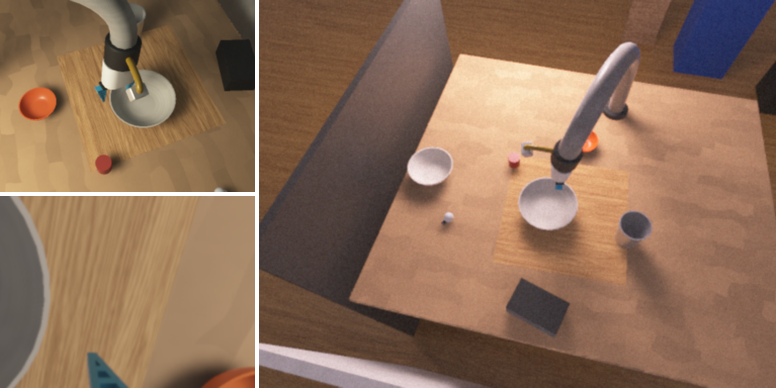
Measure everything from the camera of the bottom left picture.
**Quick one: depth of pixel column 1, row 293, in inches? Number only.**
7.5

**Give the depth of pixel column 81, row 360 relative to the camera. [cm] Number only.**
24.6

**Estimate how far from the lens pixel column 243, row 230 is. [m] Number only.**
0.257

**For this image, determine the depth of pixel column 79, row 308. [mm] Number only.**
231

